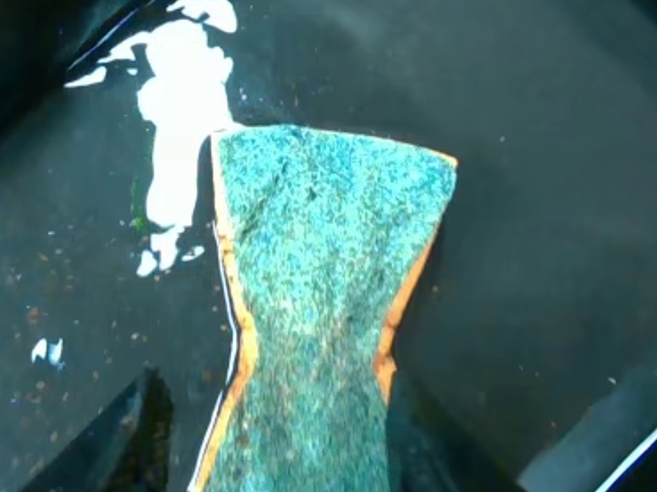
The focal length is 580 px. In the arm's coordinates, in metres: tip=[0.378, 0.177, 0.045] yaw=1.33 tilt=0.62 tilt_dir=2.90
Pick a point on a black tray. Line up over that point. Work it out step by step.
Black tray: at (602, 47)
Going straight down, the gripper lands at: (274, 386)
Error right in the picture ≈ 0.088 m
Error up in the picture ≈ 0.085 m
Picture right, in the arm's axes = (cos(yaw), sin(yaw)) = (cos(1.33), sin(1.33)) = (0.238, 0.971)
Picture up, in the arm's axes = (-sin(yaw), cos(yaw)) = (-0.971, 0.238)
Move = error right · picture right + error up · picture up = 0.088 · (0.238, 0.971) + 0.085 · (-0.971, 0.238) = (-0.062, 0.106) m
Target = tip + move = (0.378, 0.177) + (-0.062, 0.106) = (0.316, 0.283) m
Length of the move = √((-0.062)² + 0.106²) = 0.123 m
Lined up to begin with (within 0.02 m)? 0.123 ≥ 0.02, so no
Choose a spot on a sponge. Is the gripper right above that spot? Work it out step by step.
Sponge: at (332, 199)
Going straight down, the gripper lands at: (274, 386)
Error right in the picture ≈ 0.011 m
Error up in the picture ≈ 0.038 m
Picture right, in the arm's axes = (cos(yaw), sin(yaw)) = (cos(1.33), sin(1.33)) = (0.238, 0.971)
Picture up, in the arm's axes = (-sin(yaw), cos(yaw)) = (-0.971, 0.238)
Move = error right · picture right + error up · picture up = 0.011 · (0.238, 0.971) + 0.038 · (-0.971, 0.238) = (-0.034, 0.020) m
Target = tip + move = (0.378, 0.177) + (-0.034, 0.020) = (0.344, 0.197) m
Length of the move = √((-0.034)² + 0.020²) = 0.039 m
Lined up (within 0.02 m)? 0.039 ≥ 0.02, so no
